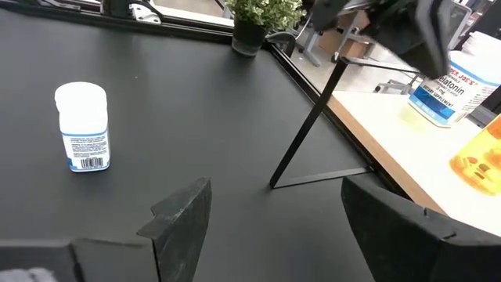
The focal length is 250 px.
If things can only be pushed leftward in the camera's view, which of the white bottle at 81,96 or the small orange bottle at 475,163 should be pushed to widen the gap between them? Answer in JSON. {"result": "the white bottle"}
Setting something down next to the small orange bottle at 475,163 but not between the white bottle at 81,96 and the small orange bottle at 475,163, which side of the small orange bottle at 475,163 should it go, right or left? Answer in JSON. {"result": "right"}
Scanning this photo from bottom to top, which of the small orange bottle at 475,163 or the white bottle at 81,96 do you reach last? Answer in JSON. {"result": "the white bottle"}
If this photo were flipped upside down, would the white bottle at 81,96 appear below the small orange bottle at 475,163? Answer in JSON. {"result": "yes"}
